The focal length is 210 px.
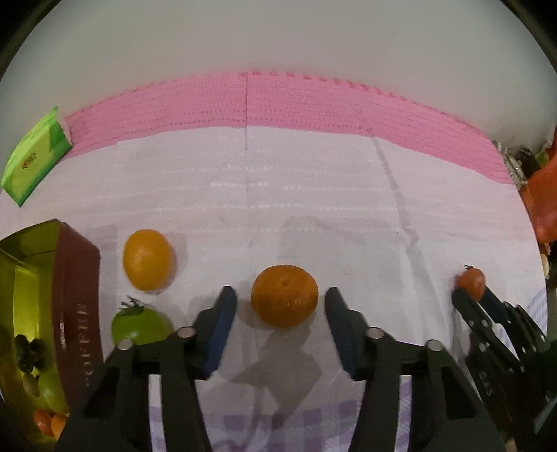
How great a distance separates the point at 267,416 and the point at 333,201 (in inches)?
6.49

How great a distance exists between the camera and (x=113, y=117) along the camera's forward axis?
0.200 m

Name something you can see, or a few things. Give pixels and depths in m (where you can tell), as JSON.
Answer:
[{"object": "cloth-covered tabletop", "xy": [313, 194], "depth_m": 0.169}, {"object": "open maroon box", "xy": [74, 306]}, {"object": "green tomato", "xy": [141, 325], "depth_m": 0.089}, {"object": "mandarin", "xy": [285, 296], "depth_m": 0.107}, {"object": "green tissue pack", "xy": [36, 156]}]

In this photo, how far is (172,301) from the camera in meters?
0.123

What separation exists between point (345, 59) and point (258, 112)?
7.31 inches

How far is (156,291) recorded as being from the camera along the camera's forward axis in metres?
0.124

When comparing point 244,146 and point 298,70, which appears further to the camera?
point 298,70

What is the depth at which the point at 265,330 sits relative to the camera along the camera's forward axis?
12.4cm

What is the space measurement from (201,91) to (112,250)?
0.736 feet

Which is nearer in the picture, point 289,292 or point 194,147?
point 289,292

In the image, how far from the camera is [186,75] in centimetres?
24.0

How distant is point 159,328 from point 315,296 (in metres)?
0.089

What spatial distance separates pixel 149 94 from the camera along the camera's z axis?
0.221 meters

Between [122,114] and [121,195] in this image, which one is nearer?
[121,195]

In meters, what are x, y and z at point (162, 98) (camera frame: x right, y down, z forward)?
(-0.161, -0.188, 0.218)

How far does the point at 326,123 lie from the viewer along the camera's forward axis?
0.704 feet

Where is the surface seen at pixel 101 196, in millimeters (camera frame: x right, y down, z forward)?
(-169, -37, 149)

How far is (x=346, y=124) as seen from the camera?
21.7 cm
